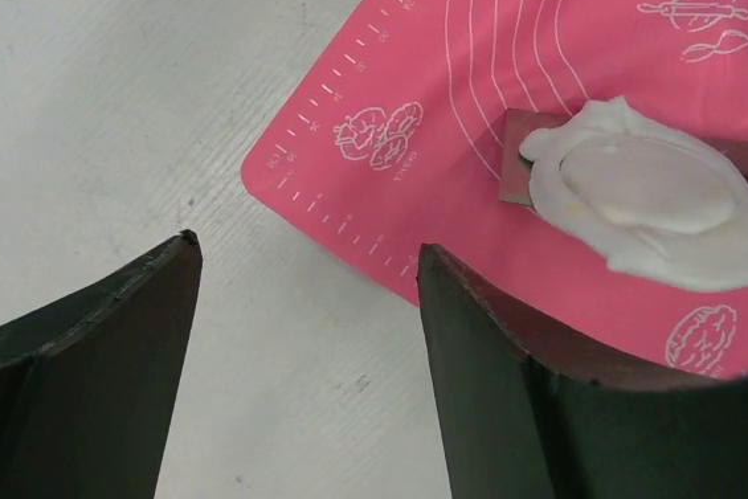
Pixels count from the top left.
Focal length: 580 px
- Give the lateral move that would center the gripper on the dough.
- 12.4 cm to the right, more or less.
- Along the gripper's pointing direction, how far is the fingertip plane from the dough?
- The dough is 5.7 cm ahead.
